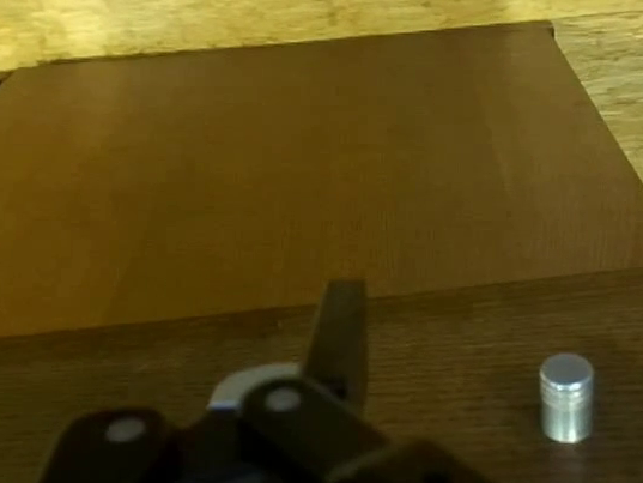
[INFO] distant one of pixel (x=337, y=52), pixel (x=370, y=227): pixel (x=337, y=52)
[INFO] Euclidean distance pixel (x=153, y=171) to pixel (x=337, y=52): 39 cm
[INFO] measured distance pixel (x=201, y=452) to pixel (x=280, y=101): 96 cm
